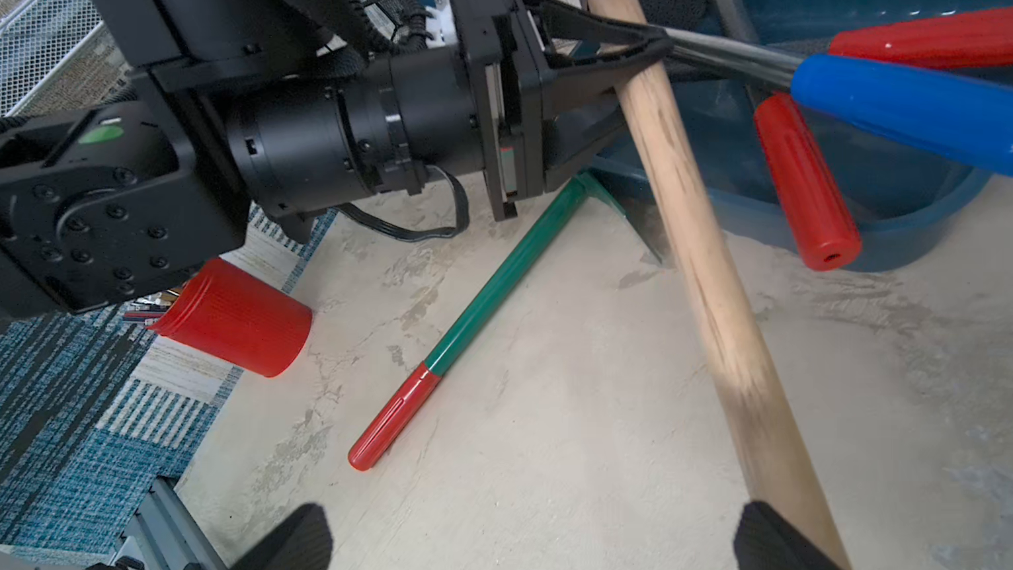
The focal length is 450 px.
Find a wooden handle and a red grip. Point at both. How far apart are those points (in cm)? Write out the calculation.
Wooden handle: at (779, 473), depth ≈ 14.7 cm
Red grip: at (827, 239), depth ≈ 21.3 cm
Offset across the image ≈ 9.8 cm
Depth offset = 21.3 − 14.7 = 6.6 cm
Straight-line distance = √(offset across the image² + depth offset²) = √(9.8² + 6.6²) = 11.8 cm
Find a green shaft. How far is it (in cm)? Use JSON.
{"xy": [523, 256], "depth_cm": 44.6}
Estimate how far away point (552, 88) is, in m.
0.190
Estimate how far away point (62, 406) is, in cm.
58.3
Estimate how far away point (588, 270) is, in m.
0.418
